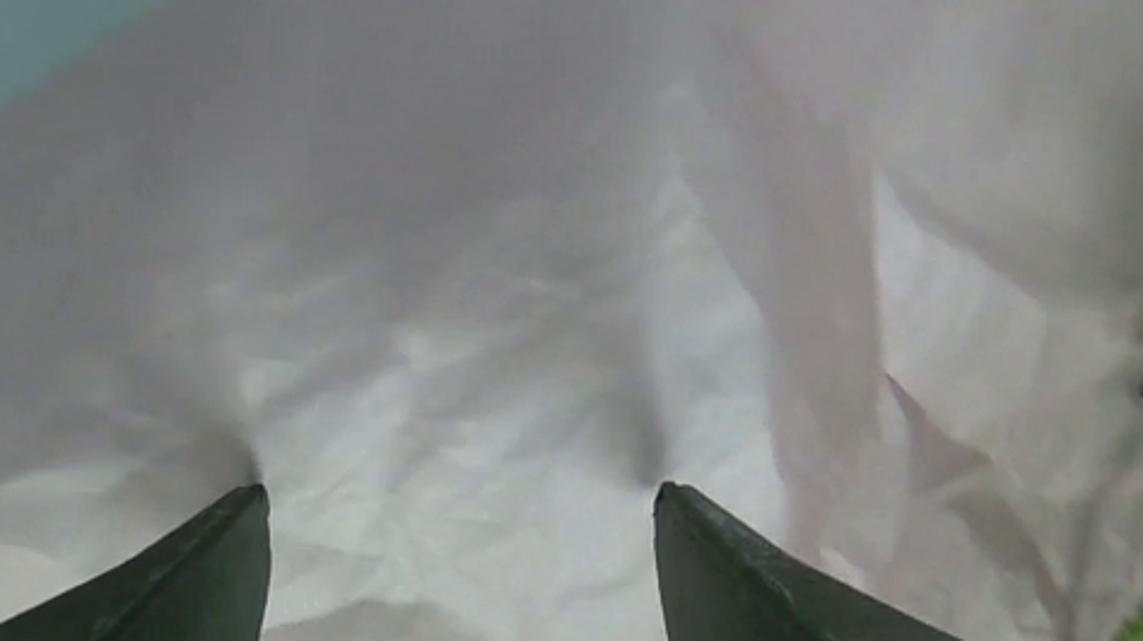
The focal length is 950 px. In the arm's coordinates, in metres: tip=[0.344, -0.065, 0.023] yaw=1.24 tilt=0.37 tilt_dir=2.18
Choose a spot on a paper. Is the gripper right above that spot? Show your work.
Paper: at (765, 162)
Spot straight below the gripper: (447, 474)
Offset right in the image ≈ 0.049 m
Offset up in the image ≈ 0.049 m
Image right, in the arm's axes = (cos(yaw), sin(yaw)) = (cos(1.24), sin(1.24)) = (0.325, 0.946)
Image up, in the arm's axes = (-sin(yaw), cos(yaw)) = (-0.946, 0.325)
Move = offset right * image right + offset up * image up = 0.049 * (0.325, 0.946) + 0.049 * (-0.946, 0.325) = (-0.030, 0.062) m
Target = tip + move = (0.344, -0.065) + (-0.030, 0.062) = (0.314, -0.003) m
Distance to move = sqrt((-0.030)^2 + 0.062^2) = 0.069 m
Lined up (within 0.02 m)? 0.069 >= 0.02, so no
